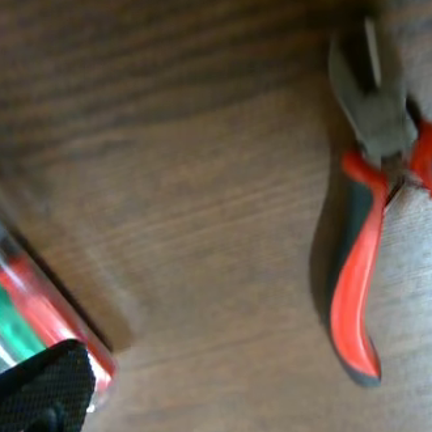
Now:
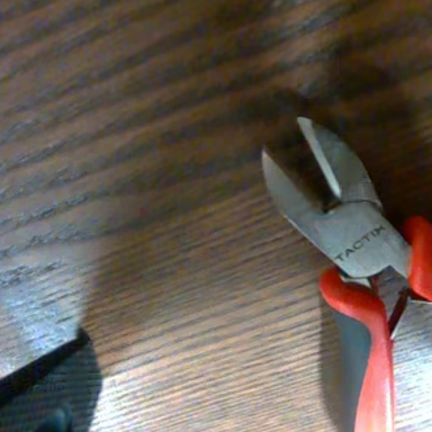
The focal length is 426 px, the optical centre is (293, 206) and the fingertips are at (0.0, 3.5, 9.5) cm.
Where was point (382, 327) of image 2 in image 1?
[382, 200]
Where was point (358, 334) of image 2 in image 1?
[363, 198]
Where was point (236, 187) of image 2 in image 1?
[281, 81]
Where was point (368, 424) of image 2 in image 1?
[349, 280]
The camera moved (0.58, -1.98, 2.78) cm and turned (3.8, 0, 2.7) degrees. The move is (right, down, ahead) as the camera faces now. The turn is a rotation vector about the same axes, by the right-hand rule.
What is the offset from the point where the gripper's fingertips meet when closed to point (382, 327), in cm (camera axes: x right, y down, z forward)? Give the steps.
Match in image 1: (382, 200)
Lens distortion: small
With the camera's turn undone = (382, 200) rotated by (-3.8, 0, -2.7) degrees = (382, 224)
Parallax in y = 224 − 327 = -103 px
Pixels from centre = 224 − 206 = 18 px
Depth = (focal length × move down − pixels from centre × move ahead) ÷ parallax = (426 × (-1.98) − 18 × 2.78) ÷ (-103) = (-843.48 − 50.04) ÷ (-103) = -893.52 ÷ (-103) = 8.7 cm
Right of the camera = (x − centre x) × depth ÷ focal length = (382 − 293) × 8.7 ÷ 426 = 1.8 cm
Down from the camera = (y − centre y) × depth ÷ focal length = (327 − 206) × 8.7 ÷ 426 = 2.5 cm
From the fingertips = (right, down, depth) − fingertips = (1.8, 2.5, 8.7) − (0.0, 3.5, 9.5) = (1.8, -1.0, -0.8) cm
Would the fingertips close on that exact spot? maybe
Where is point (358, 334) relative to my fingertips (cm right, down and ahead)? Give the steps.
Match in image 1: (363, 198)
Lens distortion: small
With the camera's turn undone = (363, 198) rotated by (-3.8, 0, -2.7) degrees = (363, 223)
Parallax in y = 223 − 334 = -111 px
Pixels from centre = 223 − 206 = 17 px
Depth = (focal length × move down − pixels from centre × move ahead) ÷ parallax = (426 × (-1.98) − 17 × 2.78) ÷ (-111) = (-843.48 − 47.26) ÷ (-111) = -890.74 ÷ (-111) = 8.0 cm
Right of the camera = (x − centre x) × depth ÷ focal length = (358 − 293) × 8.0 ÷ 426 = 1.2 cm
Down from the camera = (y − centre y) × depth ÷ focal length = (334 − 206) × 8.0 ÷ 426 = 2.4 cm
From the fingertips = (right, down, depth) − fingertips = (1.2, 2.4, 8.0) − (0.0, 3.5, 9.5) = (1.2, -1.1, -1.5) cm
Would the fingertips close on that exact spot? maybe
